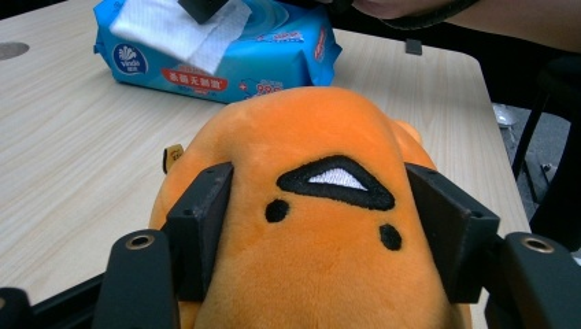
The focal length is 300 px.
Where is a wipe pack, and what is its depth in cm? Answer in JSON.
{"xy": [274, 62], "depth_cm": 23.2}
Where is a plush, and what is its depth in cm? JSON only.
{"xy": [322, 226], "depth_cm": 7.4}
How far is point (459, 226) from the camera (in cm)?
7.1
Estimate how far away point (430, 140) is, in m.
0.258
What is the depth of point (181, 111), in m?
0.263
